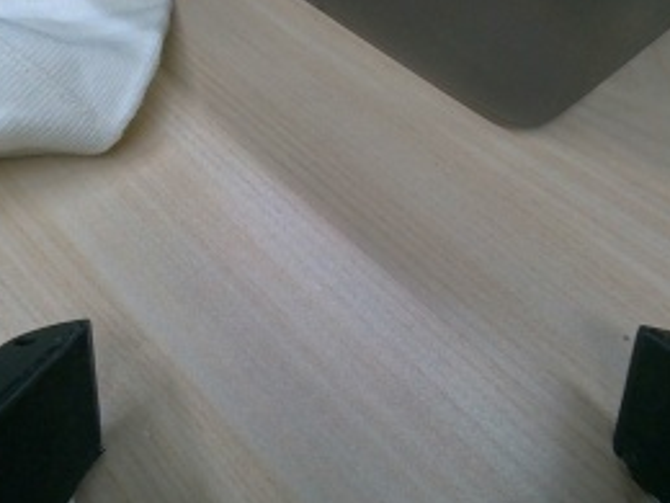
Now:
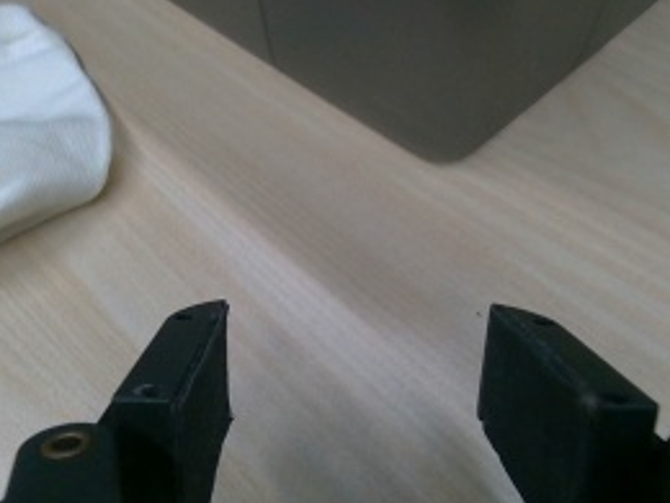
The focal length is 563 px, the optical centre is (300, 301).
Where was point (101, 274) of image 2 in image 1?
[101, 238]
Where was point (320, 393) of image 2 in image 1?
[383, 401]
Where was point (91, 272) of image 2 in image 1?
[87, 234]
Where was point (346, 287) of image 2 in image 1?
[410, 270]
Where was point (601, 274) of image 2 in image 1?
out of view
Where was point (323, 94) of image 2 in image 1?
[373, 38]
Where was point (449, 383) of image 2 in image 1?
[542, 394]
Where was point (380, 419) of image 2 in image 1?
[458, 437]
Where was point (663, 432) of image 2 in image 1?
out of view
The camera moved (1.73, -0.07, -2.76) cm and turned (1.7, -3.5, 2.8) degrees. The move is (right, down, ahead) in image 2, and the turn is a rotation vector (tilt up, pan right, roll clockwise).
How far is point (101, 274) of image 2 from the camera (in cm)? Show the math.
In image 1: (101, 238)
Lens distortion: small
Corrected for the turn = (101, 238) rotated by (-1.7, 3.5, -2.8) degrees = (137, 265)
Parallax in x = 137 - 101 = 36 px
Pixels from centre = 137 - 300 = -163 px
Depth = (focal length × move right - pixels from centre × move ahead) / parallax = (563 × 1.73 - (-163) × (-2.76)) / 36 = (973.99 - 449.88) / 36 = 524.11 / 36 = 14.6 cm
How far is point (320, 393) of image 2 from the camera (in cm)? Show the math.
In image 1: (383, 401)
Lens distortion: small
Corrected for the turn = (383, 401) rotated by (-1.7, 3.5, -2.8) degrees = (424, 414)
Parallax in x = 424 - 320 = 104 px
Pixels from centre = 424 - 300 = 124 px
Depth = (focal length × move right - pixels from centre × move ahead) / parallax = (563 × 1.73 - 124 × (-2.76)) / 104 = (973.99 - (-342.24)) / 104 = 1316.23 / 104 = 12.7 cm
